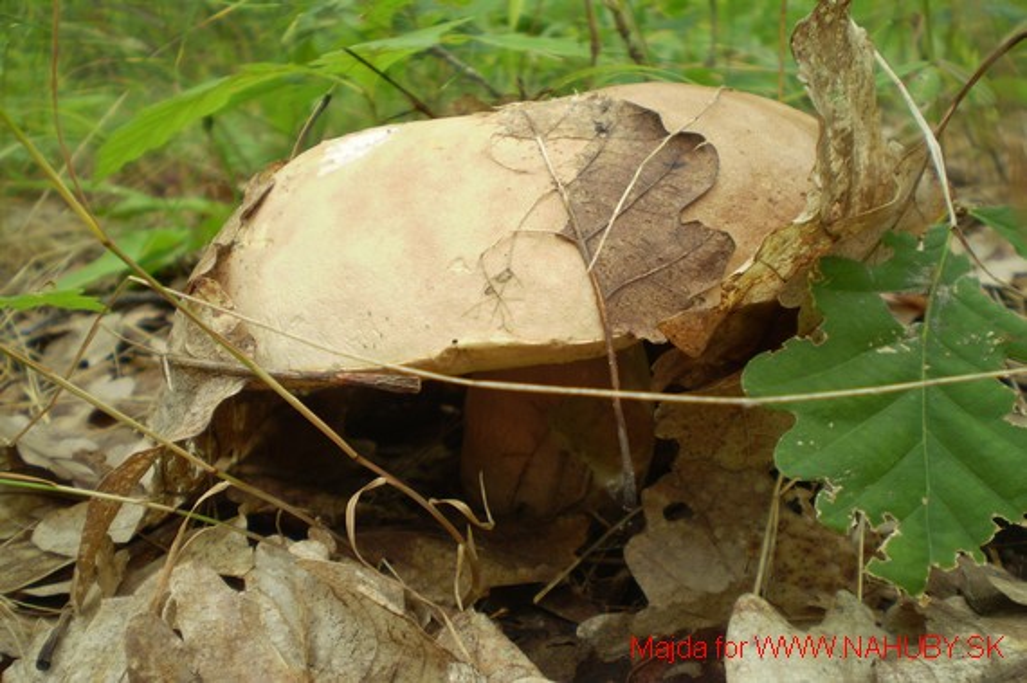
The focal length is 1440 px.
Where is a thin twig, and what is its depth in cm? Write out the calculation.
Position in the image: (606, 328)
Endpoints: (527, 112), (635, 505)
Size in pixels = √((635 - 527)² + (505 - 112)²) = 408 px
Physical size ≈ 8.3 cm
Distance = focal length · physical size / size in pixels = 1440 · 8.3 / 408 = 29.3 cm
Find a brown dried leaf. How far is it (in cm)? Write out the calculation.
Position in the image: (727, 525)
Endpoints: (705, 391), (727, 617)
Size in pixels = √((727 - 705)² + (617 - 391)²) = 227 px
Physical size ≈ 5.0 cm
Distance = focal length · physical size / size in pixels = 1440 · 5.0 / 227 = 31.7 cm
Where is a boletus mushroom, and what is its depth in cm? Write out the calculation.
Position in the image: (510, 262)
Endpoints: (175, 337), (802, 191)
Size in pixels = √((802 - 175)² + (337 - 191)²) = 644 px
Physical size ≈ 13.2 cm
Distance = focal length · physical size / size in pixels = 1440 · 13.2 / 644 = 29.5 cm
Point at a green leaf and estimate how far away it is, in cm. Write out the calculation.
Position in the image: (186, 114)
Endpoints: (96, 161), (303, 67)
Size in pixels = √((303 - 96)² + (161 - 67)²) = 227 px
Physical size ≈ 6.0 cm
Distance = focal length · physical size / size in pixels = 1440 · 6.0 / 227 = 38.1 cm
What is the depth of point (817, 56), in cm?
28.6
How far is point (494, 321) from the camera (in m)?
0.277
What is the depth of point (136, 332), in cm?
51.3
